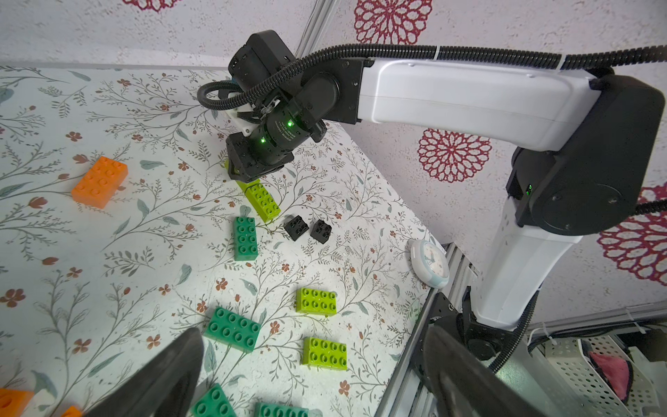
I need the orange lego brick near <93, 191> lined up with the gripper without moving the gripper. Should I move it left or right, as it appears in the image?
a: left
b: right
b
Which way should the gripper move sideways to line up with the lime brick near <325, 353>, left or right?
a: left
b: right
b
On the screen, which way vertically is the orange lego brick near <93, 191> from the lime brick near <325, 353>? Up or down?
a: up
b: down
a
